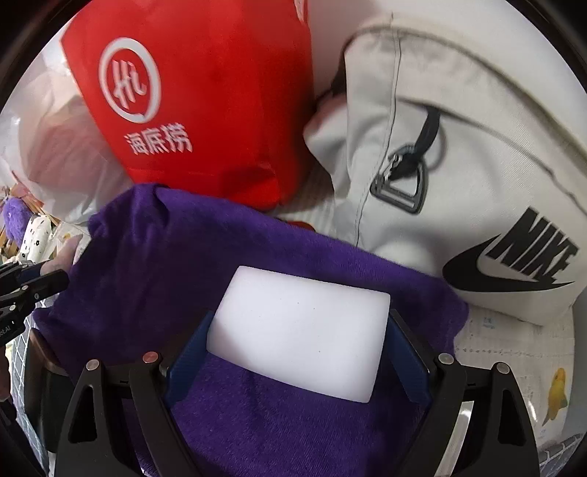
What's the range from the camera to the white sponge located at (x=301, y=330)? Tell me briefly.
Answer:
Roughly 9.2 centimeters from the viewpoint.
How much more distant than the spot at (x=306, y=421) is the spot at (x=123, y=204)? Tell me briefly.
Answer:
8.4 centimeters.
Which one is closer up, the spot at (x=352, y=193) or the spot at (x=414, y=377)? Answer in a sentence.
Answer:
The spot at (x=414, y=377) is closer to the camera.
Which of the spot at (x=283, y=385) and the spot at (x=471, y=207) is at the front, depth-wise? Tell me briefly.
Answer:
Going with the spot at (x=471, y=207).
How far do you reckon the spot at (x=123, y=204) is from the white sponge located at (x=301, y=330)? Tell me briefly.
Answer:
About 24.8 centimeters.
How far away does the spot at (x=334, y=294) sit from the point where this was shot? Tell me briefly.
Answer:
9.8 centimeters from the camera.
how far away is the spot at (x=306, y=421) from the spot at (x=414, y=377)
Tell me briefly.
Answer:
Looks like 8.9 centimeters.
